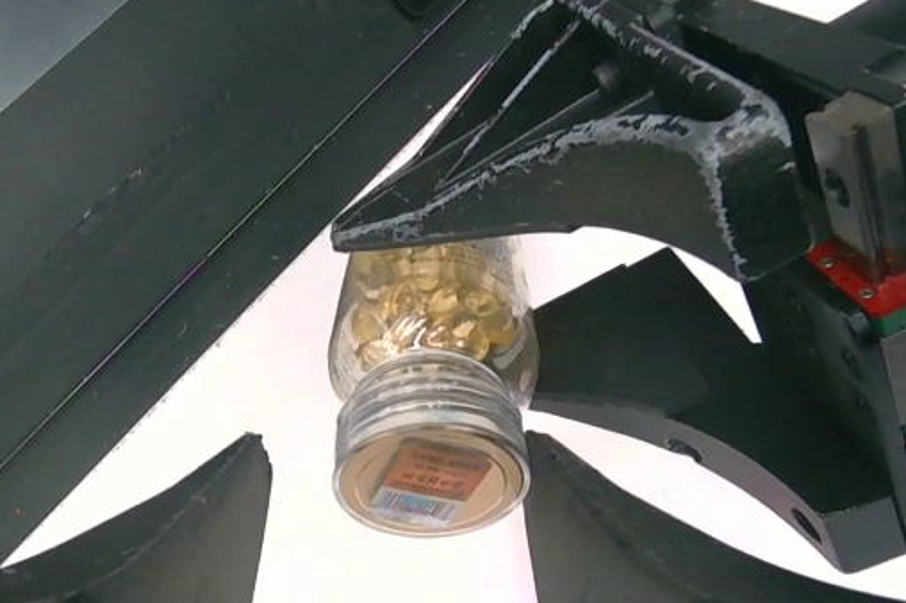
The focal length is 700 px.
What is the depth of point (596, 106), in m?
0.141
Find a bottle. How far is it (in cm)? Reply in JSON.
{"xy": [436, 357], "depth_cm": 14.3}
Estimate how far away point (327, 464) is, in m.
0.432
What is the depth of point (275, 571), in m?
0.427
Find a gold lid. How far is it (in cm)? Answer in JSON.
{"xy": [436, 479], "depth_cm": 13.9}
